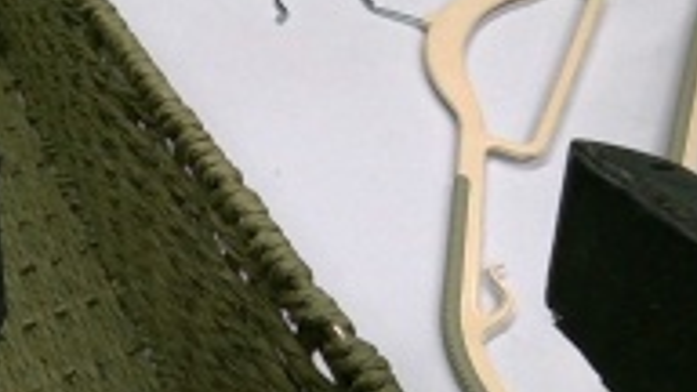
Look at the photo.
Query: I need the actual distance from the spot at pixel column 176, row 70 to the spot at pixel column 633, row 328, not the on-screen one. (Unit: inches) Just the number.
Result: 11.9
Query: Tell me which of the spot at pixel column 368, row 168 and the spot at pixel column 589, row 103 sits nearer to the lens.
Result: spot at pixel column 368, row 168
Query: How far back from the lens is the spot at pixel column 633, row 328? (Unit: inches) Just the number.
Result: 3.8
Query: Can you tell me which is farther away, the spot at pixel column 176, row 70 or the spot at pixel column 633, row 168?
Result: spot at pixel column 176, row 70
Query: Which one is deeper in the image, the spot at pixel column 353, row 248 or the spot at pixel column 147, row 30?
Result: spot at pixel column 147, row 30
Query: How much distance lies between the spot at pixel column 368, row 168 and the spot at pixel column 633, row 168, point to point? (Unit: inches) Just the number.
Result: 9.3
